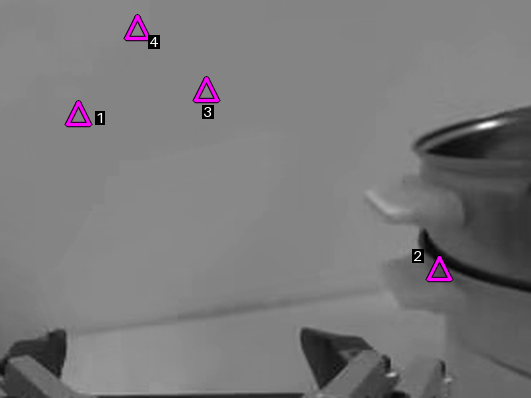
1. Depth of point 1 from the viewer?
It's about 27.8 inches away.
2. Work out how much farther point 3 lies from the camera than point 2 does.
Around 11.8 inches, I think.
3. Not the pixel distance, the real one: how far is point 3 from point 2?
Roughly 15.6 inches.
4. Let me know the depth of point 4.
It's about 27.3 inches away.
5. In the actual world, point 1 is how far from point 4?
They're about 5.0 inches apart.
